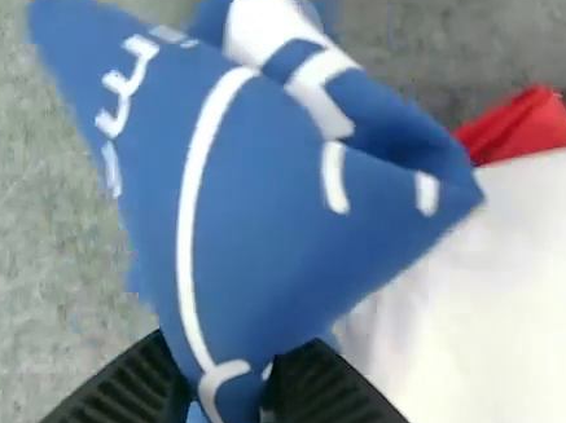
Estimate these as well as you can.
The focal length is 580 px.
[INFO] point <317, 356> depth estimate: 0.115m
[INFO] line length point <3, 155> to point <197, 361>: 0.218m
[INFO] depth reading for point <66, 175>: 0.279m
[INFO] point <3, 155> vs point <198, 352> closest: point <198, 352>
[INFO] camera-to-point <43, 374> distance: 0.275m
[INFO] point <197, 361> depth estimate: 0.108m
